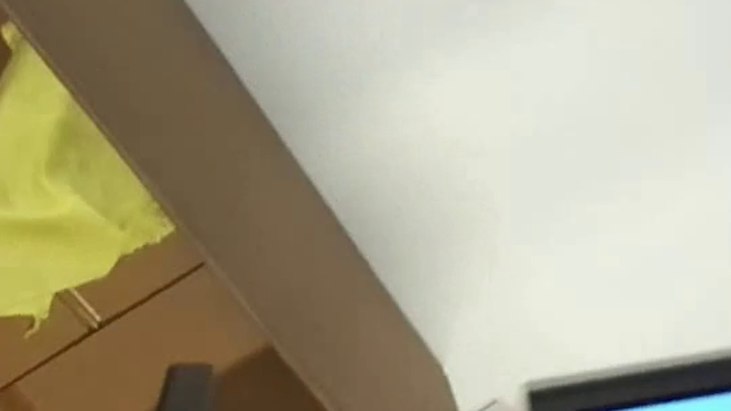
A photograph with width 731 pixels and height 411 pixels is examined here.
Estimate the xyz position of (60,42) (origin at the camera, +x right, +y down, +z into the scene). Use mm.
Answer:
(-111, -59, 359)

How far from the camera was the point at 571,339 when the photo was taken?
74.9cm

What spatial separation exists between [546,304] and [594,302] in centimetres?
3.5

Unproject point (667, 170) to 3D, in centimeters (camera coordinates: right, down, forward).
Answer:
(20.2, -2.3, 68.9)

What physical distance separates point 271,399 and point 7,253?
0.703ft

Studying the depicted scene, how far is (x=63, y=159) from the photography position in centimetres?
55.0

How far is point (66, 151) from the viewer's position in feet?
1.80

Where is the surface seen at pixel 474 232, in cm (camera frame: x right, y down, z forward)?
(7.4, 1.9, 69.5)

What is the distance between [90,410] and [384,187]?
0.26 metres

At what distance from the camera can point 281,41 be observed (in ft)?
2.01

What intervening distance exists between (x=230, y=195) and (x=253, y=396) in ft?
0.87

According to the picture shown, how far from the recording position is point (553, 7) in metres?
0.62

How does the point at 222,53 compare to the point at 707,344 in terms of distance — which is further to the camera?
the point at 707,344

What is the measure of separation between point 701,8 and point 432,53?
16.7 centimetres

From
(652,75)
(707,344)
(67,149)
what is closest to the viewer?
(67,149)

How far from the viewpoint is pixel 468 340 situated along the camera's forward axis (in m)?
0.74

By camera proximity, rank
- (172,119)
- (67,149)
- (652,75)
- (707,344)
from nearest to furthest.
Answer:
(172,119)
(67,149)
(652,75)
(707,344)

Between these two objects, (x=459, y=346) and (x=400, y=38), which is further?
(x=459, y=346)

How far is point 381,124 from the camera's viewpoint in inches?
25.41

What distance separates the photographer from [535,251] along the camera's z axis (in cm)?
70.8

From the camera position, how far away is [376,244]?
0.69m

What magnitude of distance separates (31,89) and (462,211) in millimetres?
296

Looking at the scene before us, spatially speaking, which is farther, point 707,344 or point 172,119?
point 707,344
